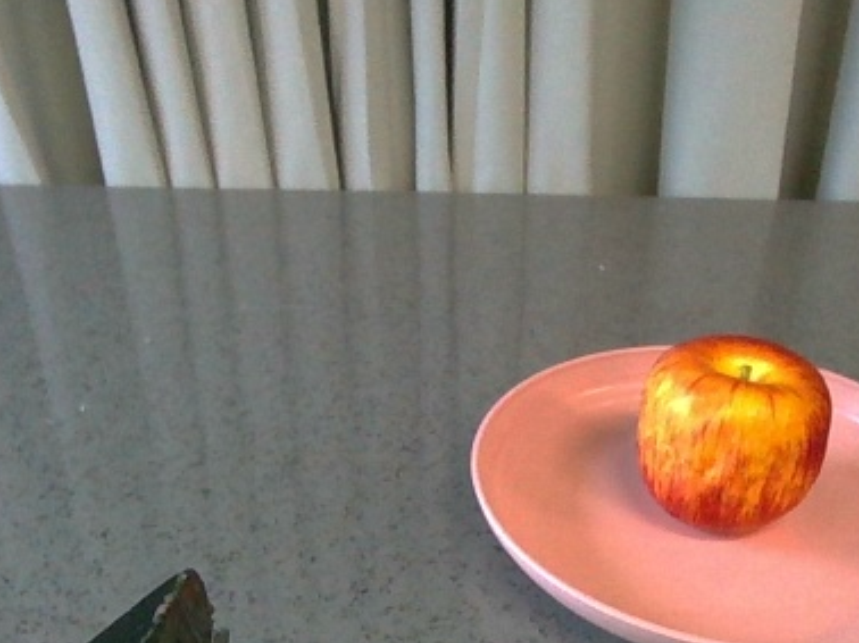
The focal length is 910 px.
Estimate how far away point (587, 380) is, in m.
0.411
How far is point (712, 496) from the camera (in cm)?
31.8
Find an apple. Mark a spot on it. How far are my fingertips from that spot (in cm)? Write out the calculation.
Where the fingertips would meet: pixel (571, 583), depth ≈ 10.2 cm
Apple: pixel (732, 430), depth ≈ 30.7 cm
Forward = object depth - fingertip depth = 30.7 - 10.2 = 20.5 cm
Right of the fingertips ≈ 7.3 cm
Down from the fingertips ≈ -0.9 cm
Straight-line distance = sqrt(forward^2 + right^2 + down^2) = sqrt(20.5^2 + 7.3^2 + (-0.9)^2) = 21.8 cm
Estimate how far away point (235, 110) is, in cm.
68.6
